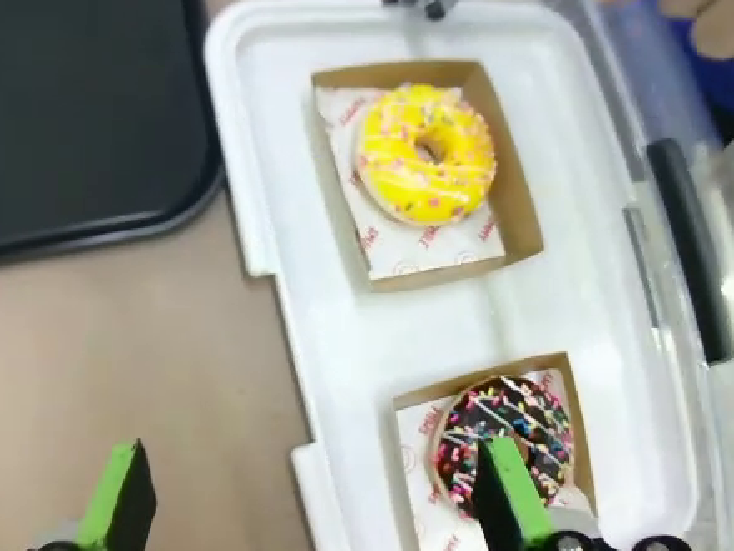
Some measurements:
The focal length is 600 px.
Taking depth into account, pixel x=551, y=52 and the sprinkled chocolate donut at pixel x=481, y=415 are 31 centimeters apart.
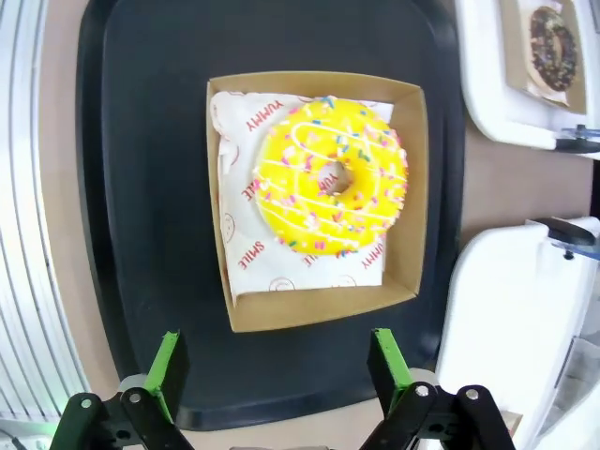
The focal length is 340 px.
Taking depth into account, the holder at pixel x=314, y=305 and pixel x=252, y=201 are 8 centimeters apart.
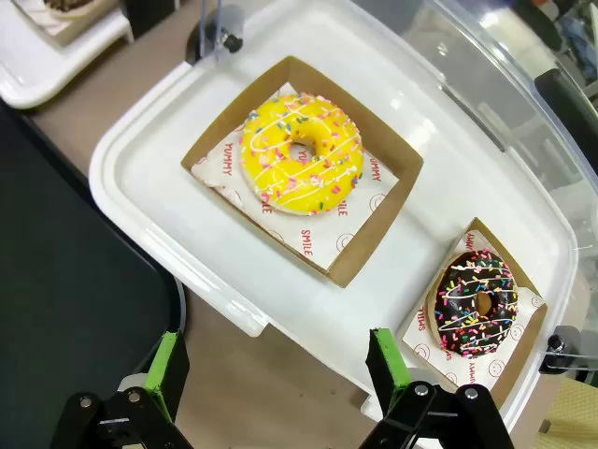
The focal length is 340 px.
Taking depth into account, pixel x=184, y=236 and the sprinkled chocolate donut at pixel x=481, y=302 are 24 centimeters apart.
